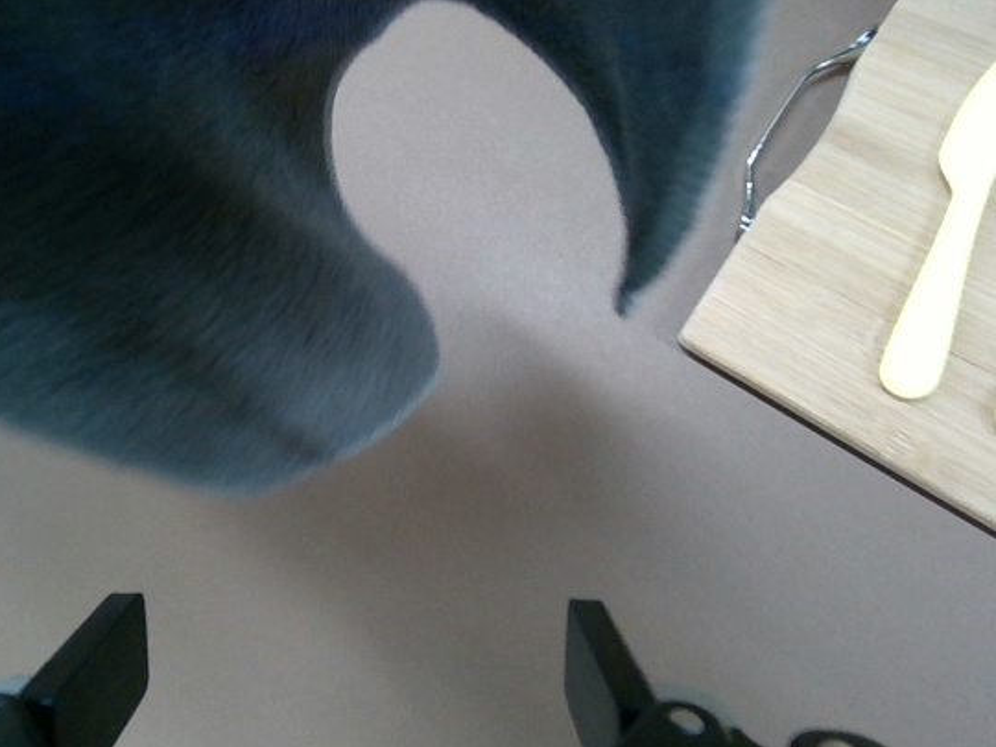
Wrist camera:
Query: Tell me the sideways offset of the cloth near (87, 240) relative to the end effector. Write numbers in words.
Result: five centimetres left
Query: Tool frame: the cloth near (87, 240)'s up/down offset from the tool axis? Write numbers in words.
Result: eight centimetres up
